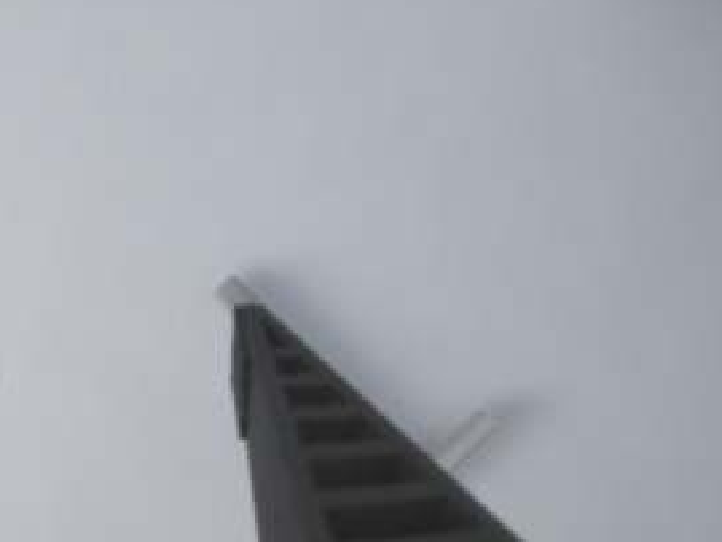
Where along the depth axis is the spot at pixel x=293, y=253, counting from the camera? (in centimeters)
Roughly 19.6 cm.
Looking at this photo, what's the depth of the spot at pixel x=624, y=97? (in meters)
The camera is 0.203 m from the spot at pixel x=624, y=97.
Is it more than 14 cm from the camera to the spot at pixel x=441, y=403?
yes
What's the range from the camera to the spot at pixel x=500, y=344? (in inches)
The depth is 8.0 in.
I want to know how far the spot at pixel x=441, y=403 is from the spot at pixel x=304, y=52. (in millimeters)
It's about 103 mm.
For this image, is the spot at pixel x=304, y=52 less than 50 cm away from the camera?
yes
